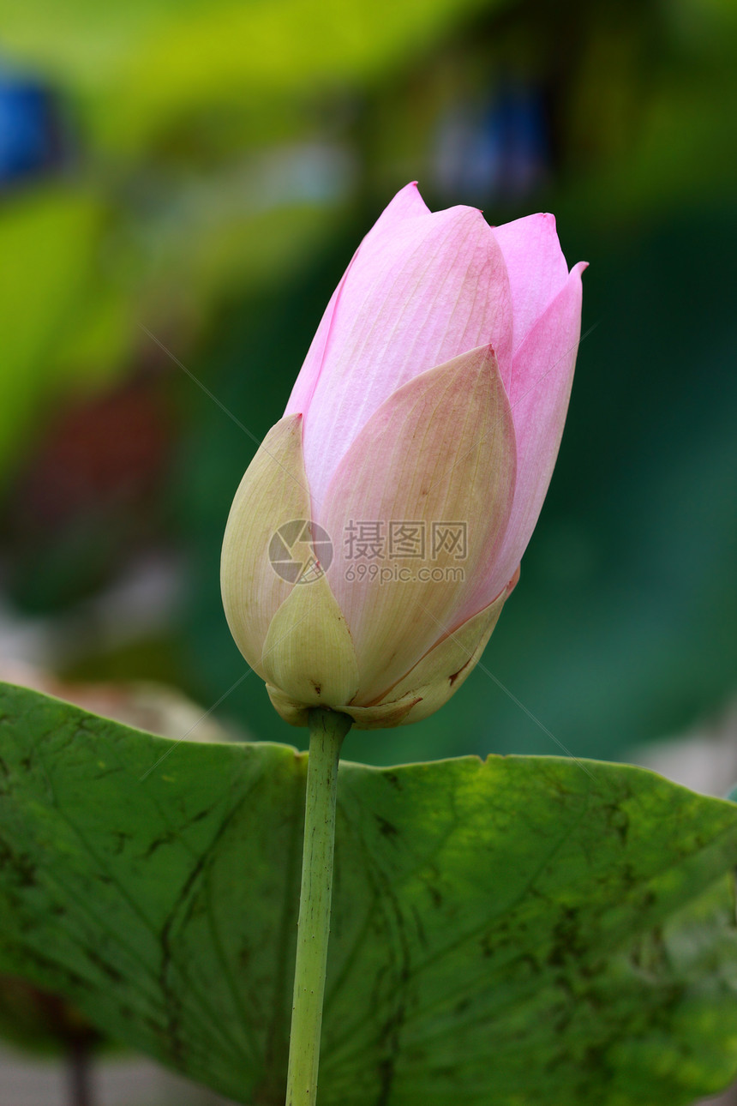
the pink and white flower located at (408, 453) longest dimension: 4.2 inches
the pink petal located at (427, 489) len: 2.9 inches
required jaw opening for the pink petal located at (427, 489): 1.4 inches
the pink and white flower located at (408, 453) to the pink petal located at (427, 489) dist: 0.3 inches
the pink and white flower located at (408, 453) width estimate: 2.1 inches
